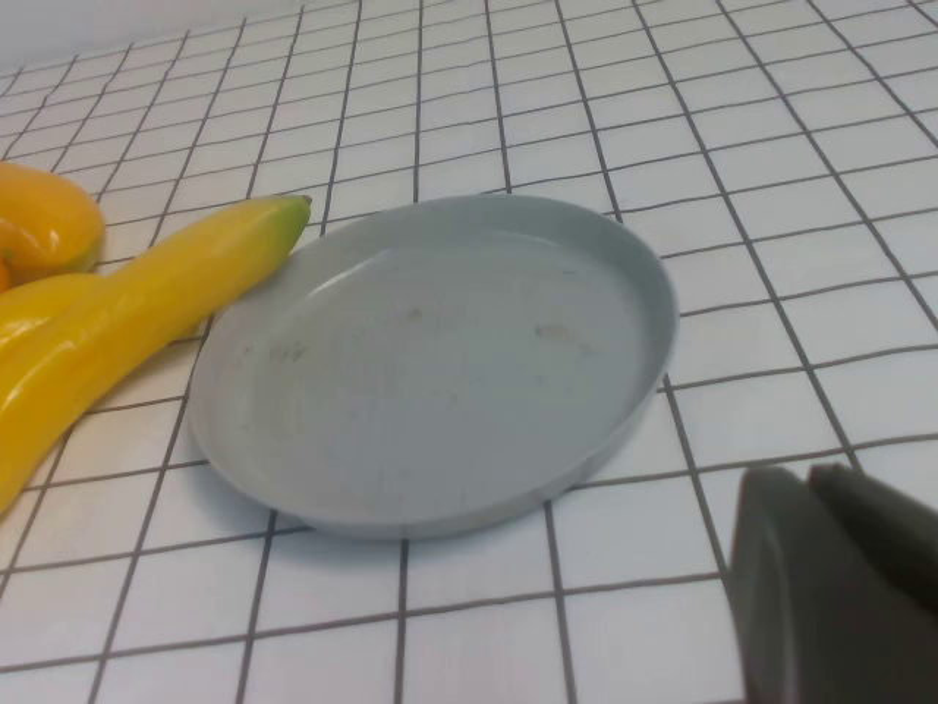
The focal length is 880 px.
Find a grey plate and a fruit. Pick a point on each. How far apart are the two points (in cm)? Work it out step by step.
Grey plate: at (455, 355), depth ~ 34.3 cm
Fruit: at (216, 257), depth ~ 36.6 cm
Gap in the image plane ~ 10.7 cm
Depth gap = 36.6 - 34.3 = 2.3 cm
Total distance = sqrt(gap in the image plane**2 + depth gap**2) = sqrt(10.7**2 + 2.3**2) = 10.9 cm
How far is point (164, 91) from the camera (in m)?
0.619
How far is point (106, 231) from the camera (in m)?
0.481
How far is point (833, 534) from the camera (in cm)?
9.7
